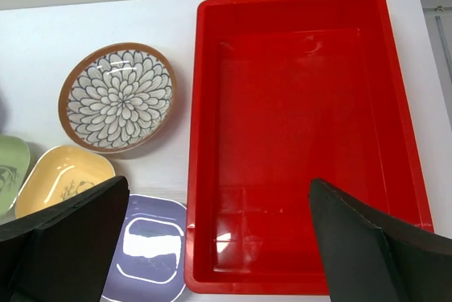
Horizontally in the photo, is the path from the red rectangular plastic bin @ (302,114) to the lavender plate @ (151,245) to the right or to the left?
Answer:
left
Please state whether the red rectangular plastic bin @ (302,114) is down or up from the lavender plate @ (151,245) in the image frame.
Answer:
up
